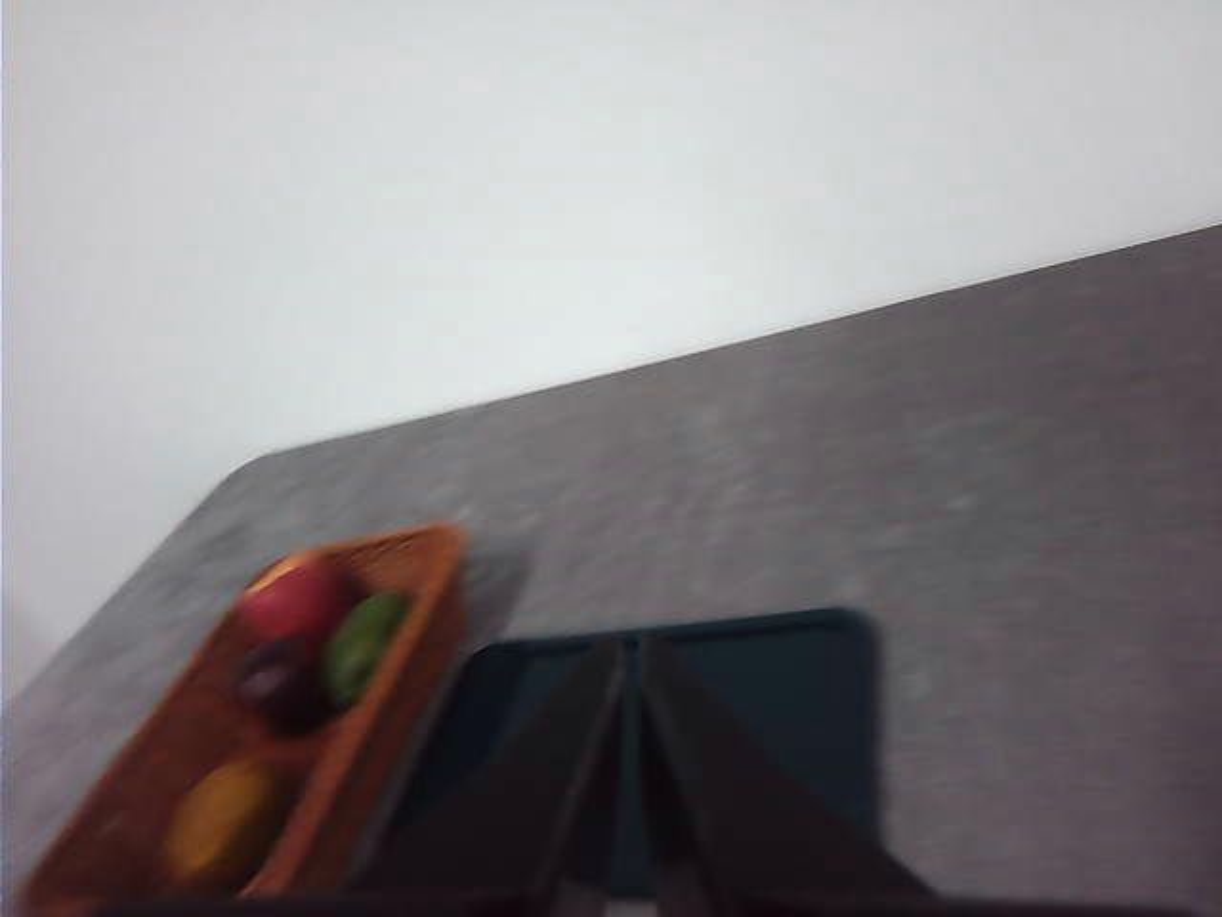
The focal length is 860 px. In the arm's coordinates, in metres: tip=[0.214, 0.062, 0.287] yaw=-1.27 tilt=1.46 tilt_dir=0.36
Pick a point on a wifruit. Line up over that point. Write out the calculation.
Wifruit: pixel (226, 820)
Where the gripper would land: below the picture
Error right in the picture ≈ -0.324 m
Error up in the picture ≈ 0.222 m
Picture right, in the arm's axes = (cos(yaw), sin(yaw)) = (cos(-1.27), sin(-1.27)) = (0.296, -0.955)
Picture up, in the arm's axes = (-sin(yaw), cos(yaw)) = (0.955, 0.296)
Move = error right × picture right + error up × picture up = -0.324 × (0.296, -0.955) + 0.222 × (0.955, 0.296) = (0.116, 0.375) m
Goal = tip + move = (0.214, 0.062) + (0.116, 0.375) = (0.330, 0.437) m
Length of the move = √(0.116² + 0.375²) = 0.393 m
Lined up already (within 0.02 m)? 0.393 ≥ 0.02, so no
